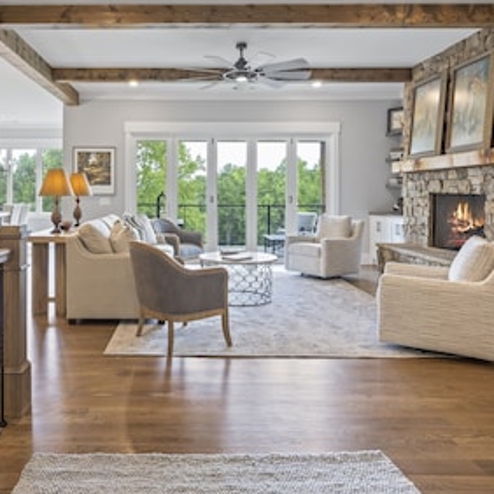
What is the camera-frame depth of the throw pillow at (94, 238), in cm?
507.4
